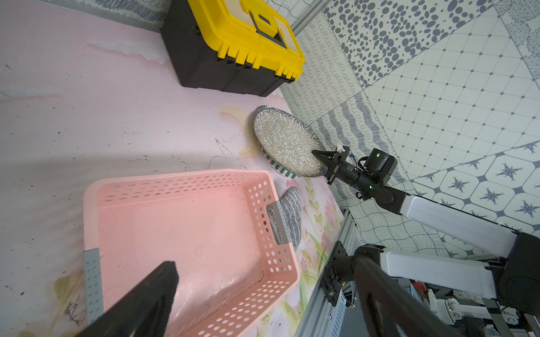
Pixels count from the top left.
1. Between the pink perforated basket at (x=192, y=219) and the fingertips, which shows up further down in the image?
the fingertips
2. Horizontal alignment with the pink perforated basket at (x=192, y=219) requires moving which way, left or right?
left
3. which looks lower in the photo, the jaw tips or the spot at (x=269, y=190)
the jaw tips
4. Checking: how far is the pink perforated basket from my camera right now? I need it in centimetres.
33.1
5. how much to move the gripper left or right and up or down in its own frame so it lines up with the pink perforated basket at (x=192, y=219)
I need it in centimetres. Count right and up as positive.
-13.0, -14.2
